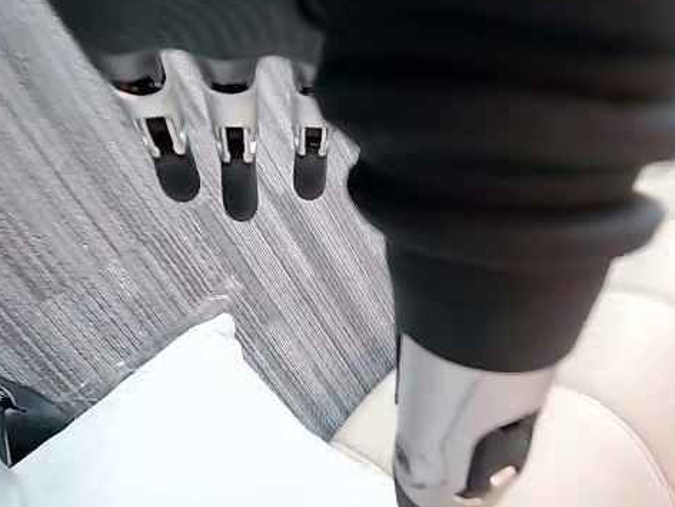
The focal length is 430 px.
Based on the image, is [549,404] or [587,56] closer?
[587,56]

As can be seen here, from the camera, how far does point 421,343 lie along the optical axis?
0.070m

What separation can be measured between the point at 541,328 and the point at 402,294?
21 millimetres

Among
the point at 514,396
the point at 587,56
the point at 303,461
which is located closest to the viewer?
the point at 587,56

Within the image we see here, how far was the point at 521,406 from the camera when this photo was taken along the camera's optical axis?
2.82 inches

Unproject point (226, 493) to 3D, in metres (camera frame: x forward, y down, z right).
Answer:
(0.356, 0.210, -0.097)

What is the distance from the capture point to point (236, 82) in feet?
0.440

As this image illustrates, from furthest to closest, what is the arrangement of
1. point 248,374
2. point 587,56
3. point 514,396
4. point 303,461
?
point 248,374
point 303,461
point 514,396
point 587,56

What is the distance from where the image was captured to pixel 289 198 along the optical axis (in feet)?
2.098

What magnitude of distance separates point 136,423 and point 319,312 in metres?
0.300

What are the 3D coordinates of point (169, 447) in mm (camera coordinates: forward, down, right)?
(400, 190, -165)

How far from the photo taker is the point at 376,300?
70.9cm

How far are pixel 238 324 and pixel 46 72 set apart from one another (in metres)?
0.374

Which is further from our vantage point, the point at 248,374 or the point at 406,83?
the point at 248,374

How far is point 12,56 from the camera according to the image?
49.0 centimetres

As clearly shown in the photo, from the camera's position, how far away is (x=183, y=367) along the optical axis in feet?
1.669

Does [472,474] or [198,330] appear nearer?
[472,474]

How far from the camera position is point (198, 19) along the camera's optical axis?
6.9cm

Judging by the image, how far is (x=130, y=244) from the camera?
52.3 centimetres

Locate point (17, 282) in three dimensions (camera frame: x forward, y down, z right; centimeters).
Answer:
(46.5, 3.3, -35.9)

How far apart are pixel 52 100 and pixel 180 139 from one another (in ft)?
1.549

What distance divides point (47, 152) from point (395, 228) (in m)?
0.565

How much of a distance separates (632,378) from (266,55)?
0.618 metres
